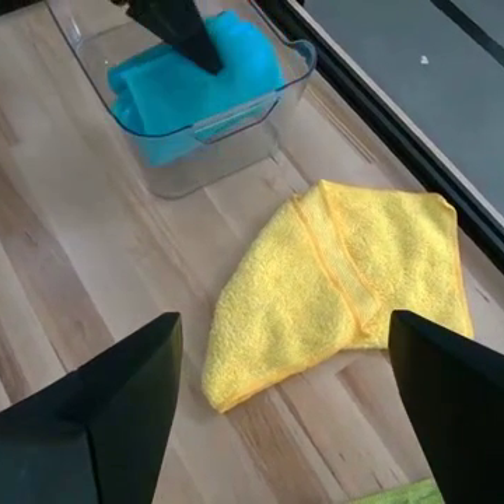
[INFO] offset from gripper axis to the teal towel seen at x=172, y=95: 8 centimetres left; 5 centimetres up.
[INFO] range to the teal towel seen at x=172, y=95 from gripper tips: 32 centimetres.
